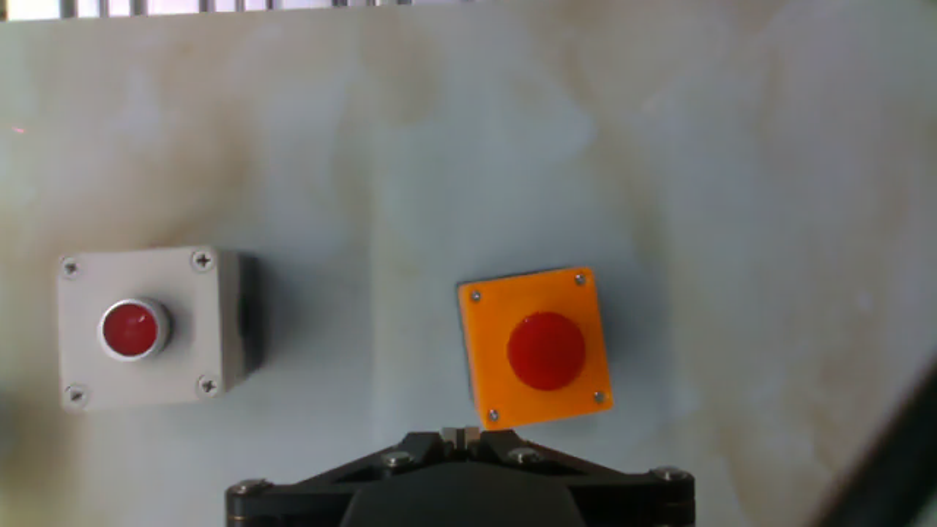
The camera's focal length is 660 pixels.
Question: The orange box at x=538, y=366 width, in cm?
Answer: 6.7

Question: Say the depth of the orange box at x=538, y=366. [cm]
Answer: 30.7

